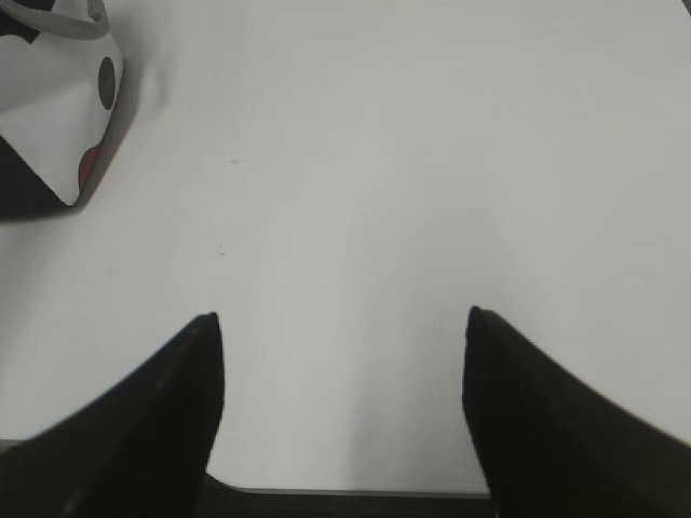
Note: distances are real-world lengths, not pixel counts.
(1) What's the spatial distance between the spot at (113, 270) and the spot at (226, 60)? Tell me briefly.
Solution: It's about 10.2 in.
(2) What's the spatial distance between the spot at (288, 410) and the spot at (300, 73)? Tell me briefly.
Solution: It's about 13.3 in.
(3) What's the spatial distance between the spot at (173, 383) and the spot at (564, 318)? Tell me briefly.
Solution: It's about 12.1 in.
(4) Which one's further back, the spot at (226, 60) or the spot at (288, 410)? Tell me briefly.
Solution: Probably the spot at (226, 60).
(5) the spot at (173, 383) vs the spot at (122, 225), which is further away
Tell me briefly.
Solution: That's the spot at (122, 225).
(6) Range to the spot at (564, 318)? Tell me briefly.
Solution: Around 13.6 in.
